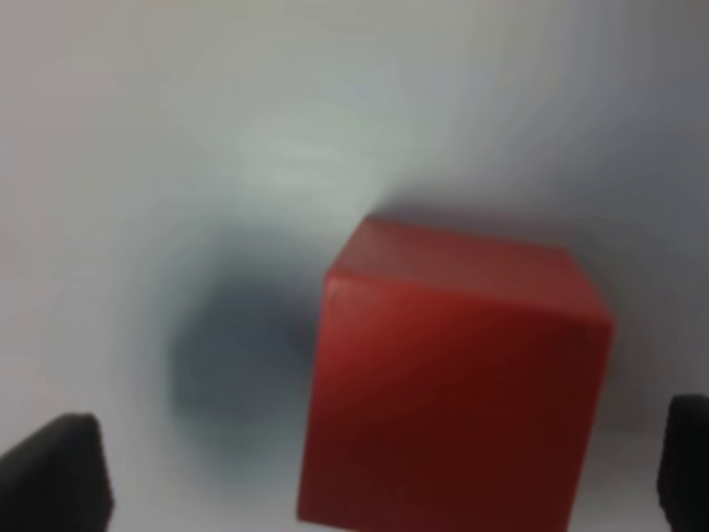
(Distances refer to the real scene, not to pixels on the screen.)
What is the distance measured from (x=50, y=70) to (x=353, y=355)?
0.084 metres

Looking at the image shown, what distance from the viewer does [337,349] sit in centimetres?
10.2

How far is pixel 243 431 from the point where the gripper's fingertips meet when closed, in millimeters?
38

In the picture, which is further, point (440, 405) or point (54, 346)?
point (54, 346)

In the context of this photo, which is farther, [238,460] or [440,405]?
[238,460]

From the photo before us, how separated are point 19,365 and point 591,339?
0.392 feet

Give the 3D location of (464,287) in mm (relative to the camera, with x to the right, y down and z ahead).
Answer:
(17, 3, 99)

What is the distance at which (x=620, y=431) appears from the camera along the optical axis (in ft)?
0.442

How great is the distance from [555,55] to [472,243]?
1.42 inches

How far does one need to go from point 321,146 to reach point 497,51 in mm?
37

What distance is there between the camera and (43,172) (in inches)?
5.37

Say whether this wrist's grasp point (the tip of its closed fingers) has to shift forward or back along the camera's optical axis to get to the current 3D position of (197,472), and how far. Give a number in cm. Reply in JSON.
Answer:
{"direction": "forward", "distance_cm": 2.9}

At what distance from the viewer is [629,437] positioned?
0.134 metres

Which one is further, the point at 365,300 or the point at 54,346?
the point at 54,346

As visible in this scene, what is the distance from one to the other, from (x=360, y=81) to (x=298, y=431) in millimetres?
74

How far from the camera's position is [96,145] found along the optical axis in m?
0.133

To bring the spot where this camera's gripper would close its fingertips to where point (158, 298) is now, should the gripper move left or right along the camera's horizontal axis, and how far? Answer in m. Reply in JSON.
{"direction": "left", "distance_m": 0.045}

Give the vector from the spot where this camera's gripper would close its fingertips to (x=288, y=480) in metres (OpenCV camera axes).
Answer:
(-0.019, 0.015, 0.027)

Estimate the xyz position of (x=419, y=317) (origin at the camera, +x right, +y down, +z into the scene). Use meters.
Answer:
(0.010, 0.007, 0.099)

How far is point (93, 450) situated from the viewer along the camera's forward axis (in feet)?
0.375

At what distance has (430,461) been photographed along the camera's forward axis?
0.103m

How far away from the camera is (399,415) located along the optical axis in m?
0.103

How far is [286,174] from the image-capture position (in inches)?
5.13

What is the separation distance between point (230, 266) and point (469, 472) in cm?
6.3

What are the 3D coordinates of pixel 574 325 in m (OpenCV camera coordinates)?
(0.032, 0.008, 0.096)
